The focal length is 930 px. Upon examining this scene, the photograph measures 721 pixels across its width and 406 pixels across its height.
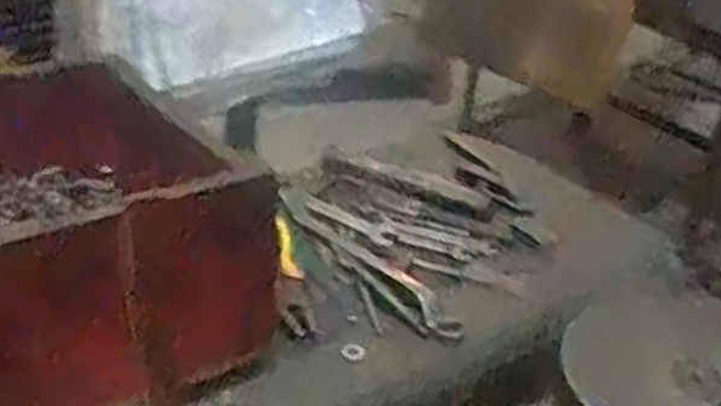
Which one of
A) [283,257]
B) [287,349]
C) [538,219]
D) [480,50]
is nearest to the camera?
[287,349]

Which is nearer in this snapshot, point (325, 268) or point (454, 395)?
point (454, 395)

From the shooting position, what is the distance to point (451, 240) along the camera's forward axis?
2.807 ft

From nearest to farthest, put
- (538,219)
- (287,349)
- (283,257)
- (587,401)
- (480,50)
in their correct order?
(587,401)
(287,349)
(283,257)
(538,219)
(480,50)

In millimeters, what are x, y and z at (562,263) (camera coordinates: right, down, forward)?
(187, 56, 859)

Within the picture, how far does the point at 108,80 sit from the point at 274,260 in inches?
8.76

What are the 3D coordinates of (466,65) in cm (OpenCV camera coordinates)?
(11.2, -14.5, 99.8)

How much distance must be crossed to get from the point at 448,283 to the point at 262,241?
163mm

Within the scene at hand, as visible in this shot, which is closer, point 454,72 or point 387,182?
point 387,182

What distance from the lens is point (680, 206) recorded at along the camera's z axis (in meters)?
0.833

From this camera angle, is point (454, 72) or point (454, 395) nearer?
point (454, 395)

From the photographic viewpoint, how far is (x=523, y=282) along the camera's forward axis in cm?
81.3

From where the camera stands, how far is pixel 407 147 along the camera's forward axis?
965 millimetres

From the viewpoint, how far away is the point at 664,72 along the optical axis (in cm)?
72.0

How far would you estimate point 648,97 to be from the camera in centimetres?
76.5

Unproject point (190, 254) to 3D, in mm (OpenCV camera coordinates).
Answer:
(-129, 40, 713)

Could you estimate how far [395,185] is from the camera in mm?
906

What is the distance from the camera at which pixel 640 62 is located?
0.745 meters

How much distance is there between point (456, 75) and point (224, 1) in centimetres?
26.5

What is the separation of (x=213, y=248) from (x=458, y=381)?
0.213 m

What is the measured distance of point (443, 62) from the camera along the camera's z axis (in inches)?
41.34

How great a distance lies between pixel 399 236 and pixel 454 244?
51mm

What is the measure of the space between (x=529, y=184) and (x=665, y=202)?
0.505ft
